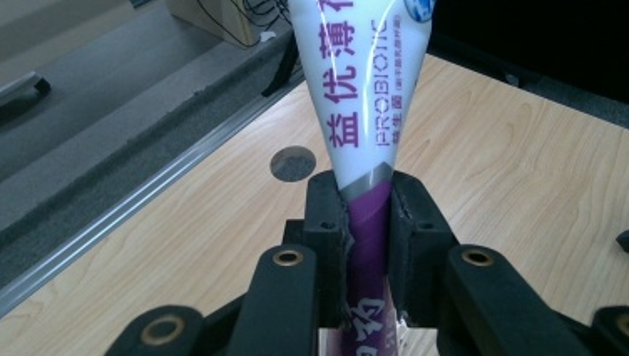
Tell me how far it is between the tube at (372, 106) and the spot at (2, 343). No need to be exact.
Roughly 38 centimetres.
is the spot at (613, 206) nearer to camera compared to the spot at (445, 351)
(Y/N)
N.
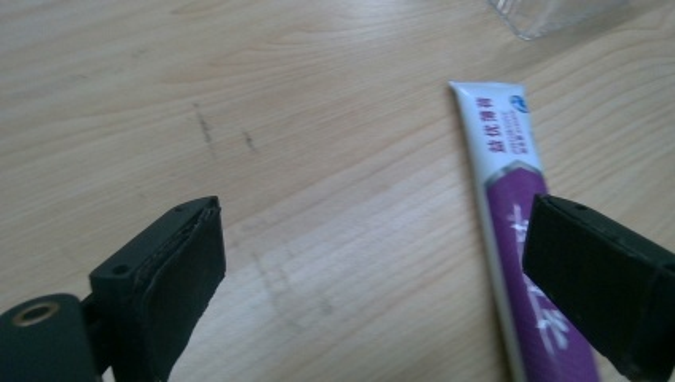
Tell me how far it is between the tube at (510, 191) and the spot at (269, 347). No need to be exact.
Roughly 13 centimetres.
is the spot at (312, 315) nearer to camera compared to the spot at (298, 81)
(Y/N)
Y.
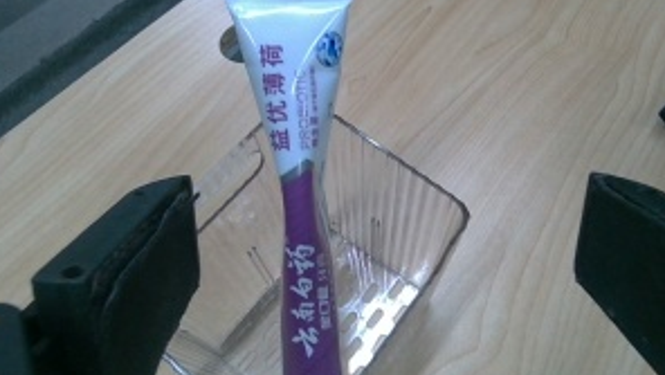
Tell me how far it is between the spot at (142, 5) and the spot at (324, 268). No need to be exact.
Roughly 132 centimetres.
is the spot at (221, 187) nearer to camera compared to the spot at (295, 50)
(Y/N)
N.
